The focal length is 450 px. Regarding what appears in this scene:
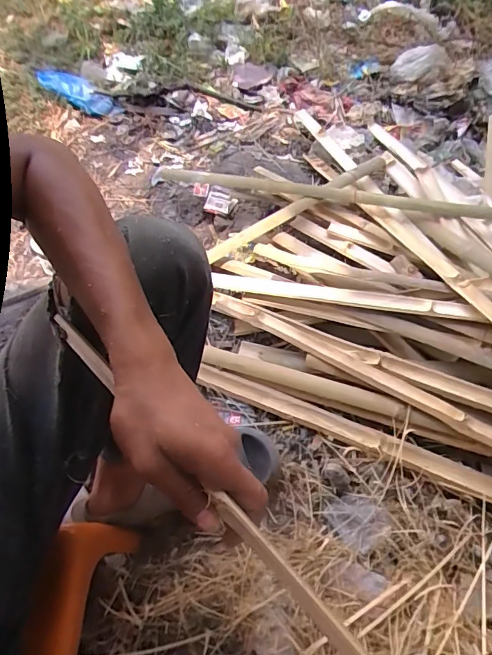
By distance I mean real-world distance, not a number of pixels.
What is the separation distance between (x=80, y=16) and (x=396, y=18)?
1019 mm

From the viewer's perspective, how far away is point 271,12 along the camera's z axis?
59.16 inches

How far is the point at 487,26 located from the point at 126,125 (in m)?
1.252

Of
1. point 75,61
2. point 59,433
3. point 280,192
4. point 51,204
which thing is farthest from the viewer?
point 75,61

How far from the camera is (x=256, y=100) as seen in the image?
1.341 meters

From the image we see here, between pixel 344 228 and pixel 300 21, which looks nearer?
pixel 344 228

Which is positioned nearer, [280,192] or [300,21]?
[280,192]

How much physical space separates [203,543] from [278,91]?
1269 mm

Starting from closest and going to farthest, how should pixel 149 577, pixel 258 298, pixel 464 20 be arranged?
pixel 149 577 → pixel 258 298 → pixel 464 20

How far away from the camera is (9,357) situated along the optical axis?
46.6 centimetres

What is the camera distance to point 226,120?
1281 mm

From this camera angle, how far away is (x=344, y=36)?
1537 mm

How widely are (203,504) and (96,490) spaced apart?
438 mm

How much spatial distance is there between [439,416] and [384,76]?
113.7cm

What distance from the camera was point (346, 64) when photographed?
56.37 inches

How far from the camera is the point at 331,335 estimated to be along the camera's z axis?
2.934 ft

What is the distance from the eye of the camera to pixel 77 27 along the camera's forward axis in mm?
1377

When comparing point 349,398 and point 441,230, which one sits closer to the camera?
point 349,398

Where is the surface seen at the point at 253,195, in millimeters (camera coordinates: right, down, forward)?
(19, -316, 1078)

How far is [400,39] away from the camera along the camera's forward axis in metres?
1.493

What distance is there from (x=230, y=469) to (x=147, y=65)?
145.8 centimetres

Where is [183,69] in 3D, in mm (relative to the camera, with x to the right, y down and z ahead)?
(-191, -787, 1372)

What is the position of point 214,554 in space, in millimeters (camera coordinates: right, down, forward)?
(-49, 356, 704)
